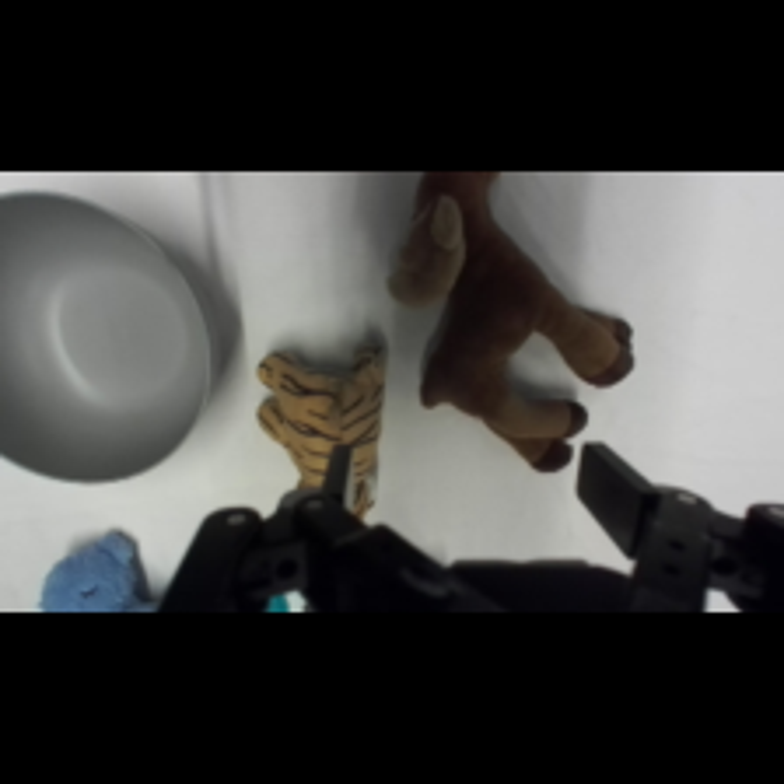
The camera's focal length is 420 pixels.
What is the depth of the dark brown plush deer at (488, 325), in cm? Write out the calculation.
Real size ≈ 10.1 cm
Edges: (422, 384), (545, 276)
Size in the image = √((545 − 422)² + (384 − 276)²) = 164 px
Distance from the camera = focal length × real size ÷ size in the image = 420 × 10.1 ÷ 164 = 25.9 cm
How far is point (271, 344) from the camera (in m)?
0.310
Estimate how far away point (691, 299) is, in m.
0.300
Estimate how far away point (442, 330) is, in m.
0.280
